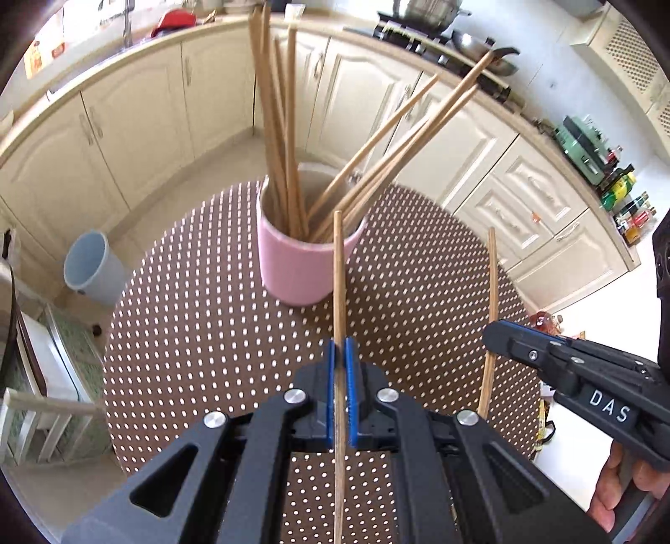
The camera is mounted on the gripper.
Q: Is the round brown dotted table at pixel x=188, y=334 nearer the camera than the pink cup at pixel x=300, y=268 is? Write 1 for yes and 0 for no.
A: 0
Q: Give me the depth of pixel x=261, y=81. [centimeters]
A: 12.3
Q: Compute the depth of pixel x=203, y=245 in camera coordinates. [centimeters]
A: 26.3
